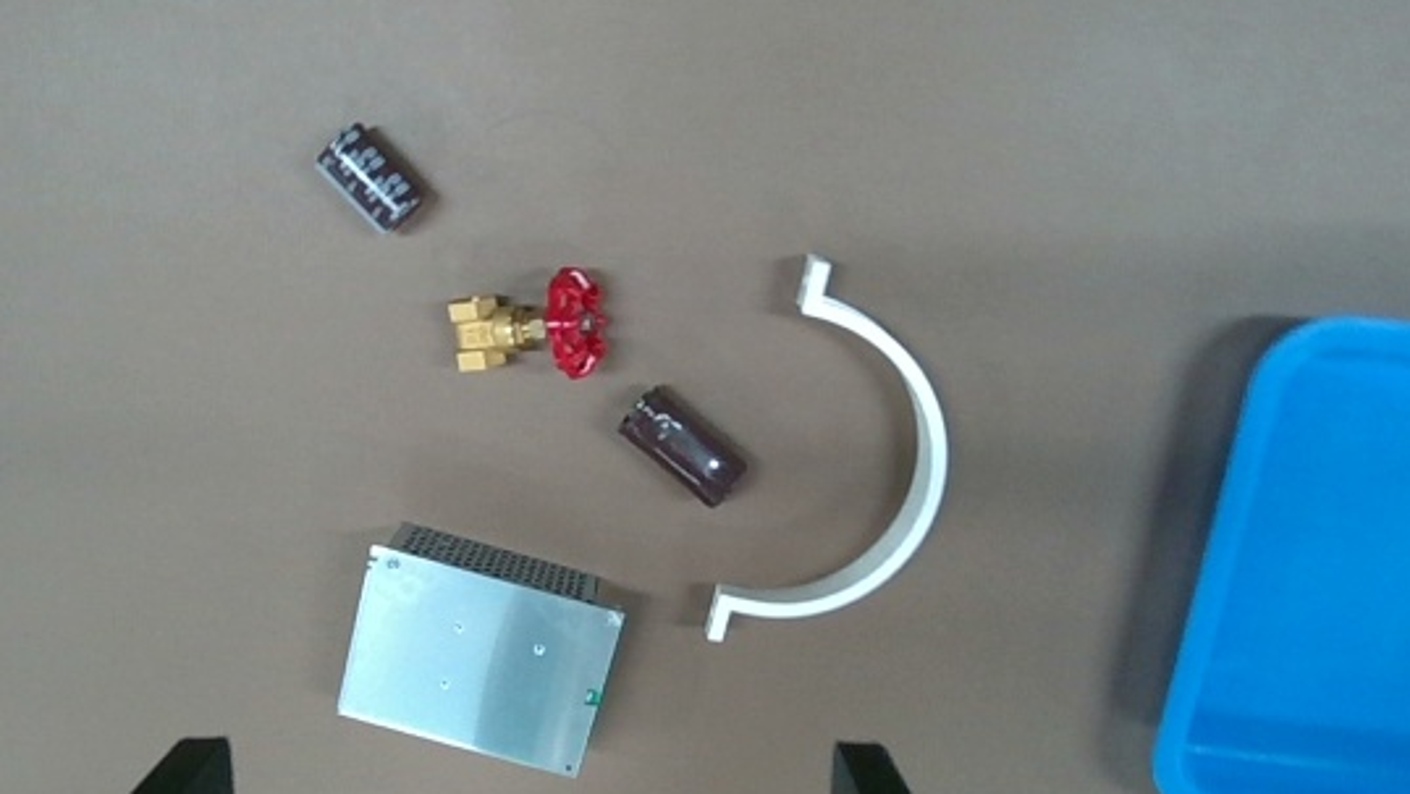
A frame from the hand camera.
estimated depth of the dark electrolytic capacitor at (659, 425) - 0.492 m
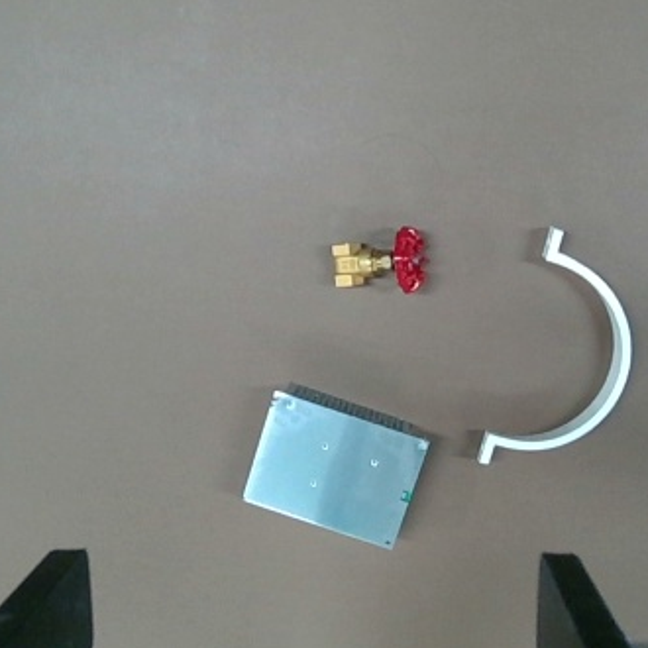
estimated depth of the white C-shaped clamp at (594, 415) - 0.605 m
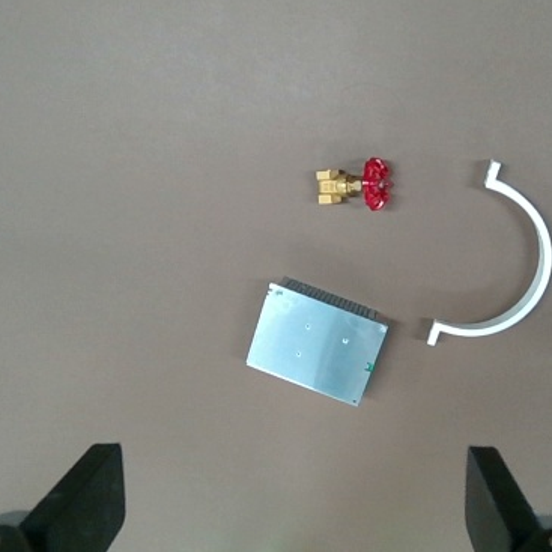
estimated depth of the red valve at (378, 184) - 0.564 m
